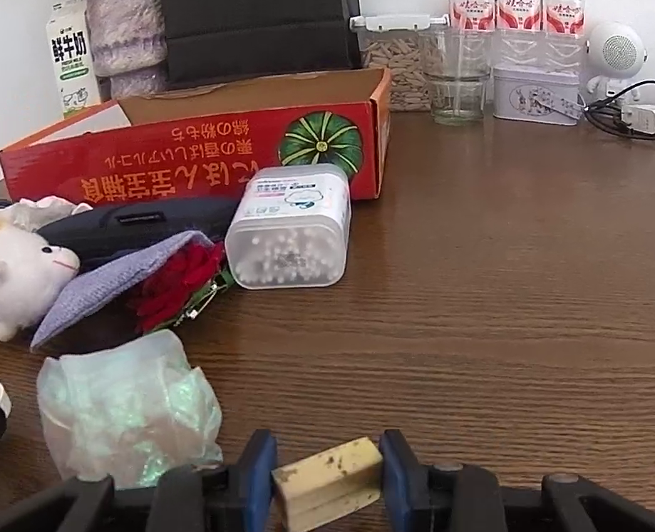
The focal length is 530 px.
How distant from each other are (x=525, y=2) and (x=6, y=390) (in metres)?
0.694

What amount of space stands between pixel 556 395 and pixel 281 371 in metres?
0.120

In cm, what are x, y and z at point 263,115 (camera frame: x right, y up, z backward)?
(-4.4, 10.4, -35.5)

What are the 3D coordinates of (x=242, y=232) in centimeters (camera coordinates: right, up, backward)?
(-4.5, 1.8, -27.7)

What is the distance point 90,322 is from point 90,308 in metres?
0.057

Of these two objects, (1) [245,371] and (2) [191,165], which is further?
(2) [191,165]

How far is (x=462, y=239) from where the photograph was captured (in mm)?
328

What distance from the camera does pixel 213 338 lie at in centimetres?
25.9

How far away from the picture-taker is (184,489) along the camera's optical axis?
83mm

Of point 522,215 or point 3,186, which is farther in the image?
point 3,186

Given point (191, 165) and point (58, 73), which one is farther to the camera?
point (58, 73)

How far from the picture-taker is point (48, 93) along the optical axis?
0.873 m

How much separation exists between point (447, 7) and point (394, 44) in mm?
137

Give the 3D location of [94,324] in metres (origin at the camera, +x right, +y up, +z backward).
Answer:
(-0.132, -0.031, -0.279)

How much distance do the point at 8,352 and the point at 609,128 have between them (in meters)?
0.636

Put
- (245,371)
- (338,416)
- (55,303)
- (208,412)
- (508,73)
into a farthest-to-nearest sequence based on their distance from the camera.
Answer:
(508,73) > (55,303) > (245,371) > (338,416) > (208,412)

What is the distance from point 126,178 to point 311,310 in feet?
0.696

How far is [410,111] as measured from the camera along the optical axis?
2.143 ft

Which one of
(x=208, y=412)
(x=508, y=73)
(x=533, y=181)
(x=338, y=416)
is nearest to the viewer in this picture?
(x=208, y=412)

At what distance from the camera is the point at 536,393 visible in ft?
0.668

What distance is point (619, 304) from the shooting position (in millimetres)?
252

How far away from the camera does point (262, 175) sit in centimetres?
33.3

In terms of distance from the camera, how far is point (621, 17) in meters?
0.608
